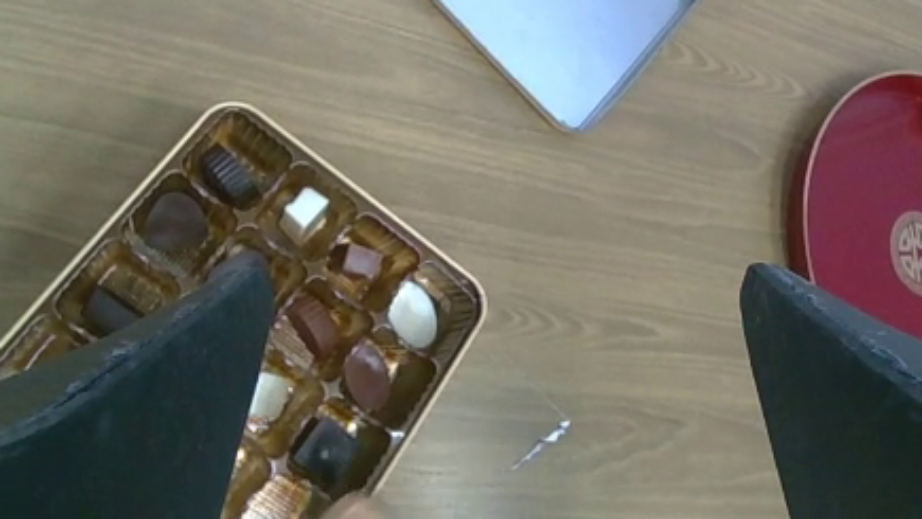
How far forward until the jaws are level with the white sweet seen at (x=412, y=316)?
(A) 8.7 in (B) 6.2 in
B
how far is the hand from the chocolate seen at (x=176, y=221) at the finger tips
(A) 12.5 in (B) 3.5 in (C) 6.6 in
A
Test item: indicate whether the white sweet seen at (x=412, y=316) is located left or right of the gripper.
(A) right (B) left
B
